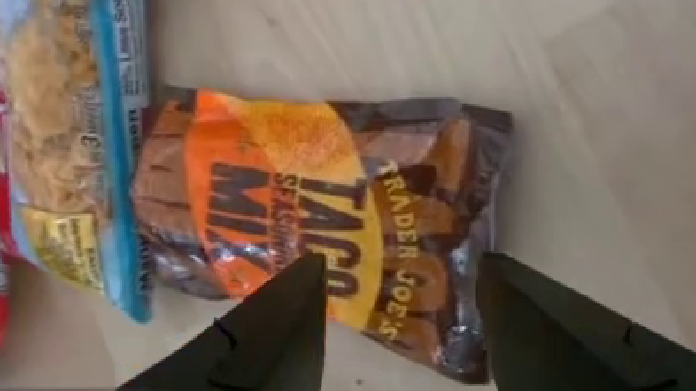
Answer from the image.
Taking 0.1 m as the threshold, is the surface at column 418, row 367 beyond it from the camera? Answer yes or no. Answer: Yes.
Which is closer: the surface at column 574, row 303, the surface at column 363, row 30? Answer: surface at column 574, row 303
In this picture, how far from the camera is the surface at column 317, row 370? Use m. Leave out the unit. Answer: 0.092
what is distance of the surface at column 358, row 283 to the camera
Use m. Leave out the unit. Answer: 0.158
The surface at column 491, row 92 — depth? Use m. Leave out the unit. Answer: 0.144
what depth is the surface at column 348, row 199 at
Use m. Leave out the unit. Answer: 0.157
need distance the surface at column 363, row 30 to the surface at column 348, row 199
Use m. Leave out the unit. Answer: 0.048
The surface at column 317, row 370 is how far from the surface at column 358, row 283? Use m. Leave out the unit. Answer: 0.067
